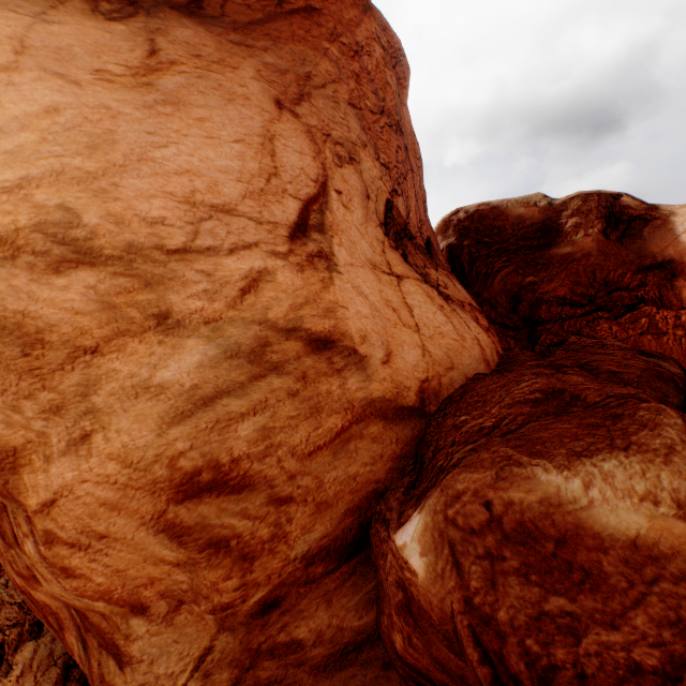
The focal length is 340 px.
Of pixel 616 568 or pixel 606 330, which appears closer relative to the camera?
pixel 616 568

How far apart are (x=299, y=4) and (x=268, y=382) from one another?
10559 mm

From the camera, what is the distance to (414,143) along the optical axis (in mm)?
14688

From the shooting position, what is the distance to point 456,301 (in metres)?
9.48

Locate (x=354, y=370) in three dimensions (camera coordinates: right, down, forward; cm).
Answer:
(20, 50, 625)

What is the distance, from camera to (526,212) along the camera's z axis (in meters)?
19.6

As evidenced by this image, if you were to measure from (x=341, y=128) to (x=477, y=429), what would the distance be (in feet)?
25.7

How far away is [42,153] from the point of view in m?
5.22

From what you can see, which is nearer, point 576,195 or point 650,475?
point 650,475

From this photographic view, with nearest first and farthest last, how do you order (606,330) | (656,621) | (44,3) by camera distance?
(656,621) < (44,3) < (606,330)

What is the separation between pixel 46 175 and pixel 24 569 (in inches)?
292

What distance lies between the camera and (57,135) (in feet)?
17.6

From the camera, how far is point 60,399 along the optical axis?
16.9 feet

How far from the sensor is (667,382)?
524 cm

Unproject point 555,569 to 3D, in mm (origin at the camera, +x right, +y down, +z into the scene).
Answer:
(2432, 2591, 3920)

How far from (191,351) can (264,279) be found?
170 centimetres

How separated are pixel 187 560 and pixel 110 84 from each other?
329 inches

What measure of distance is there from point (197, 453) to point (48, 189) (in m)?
4.50

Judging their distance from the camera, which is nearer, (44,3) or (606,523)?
(606,523)

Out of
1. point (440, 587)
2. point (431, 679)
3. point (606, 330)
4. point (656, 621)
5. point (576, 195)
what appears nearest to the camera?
point (656, 621)

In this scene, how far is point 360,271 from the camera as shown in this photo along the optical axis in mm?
7484

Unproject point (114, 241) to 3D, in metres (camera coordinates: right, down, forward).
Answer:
(-3.46, -1.53, 5.19)

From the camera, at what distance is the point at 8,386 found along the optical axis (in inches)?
199
